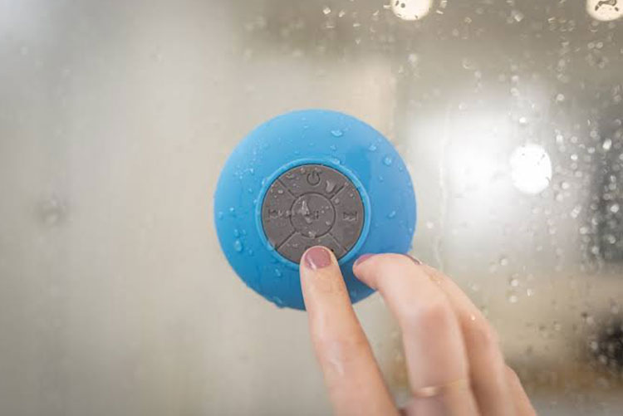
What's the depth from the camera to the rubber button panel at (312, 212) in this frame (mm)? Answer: 425 mm.
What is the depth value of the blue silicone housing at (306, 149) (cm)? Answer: About 42.8 cm.
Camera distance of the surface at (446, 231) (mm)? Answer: Depth: 596 mm.
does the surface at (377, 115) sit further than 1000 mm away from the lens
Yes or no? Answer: no
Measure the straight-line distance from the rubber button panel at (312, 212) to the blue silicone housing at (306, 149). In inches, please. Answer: Roughly 1.1 in.
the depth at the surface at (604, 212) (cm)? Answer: 58.8 cm.
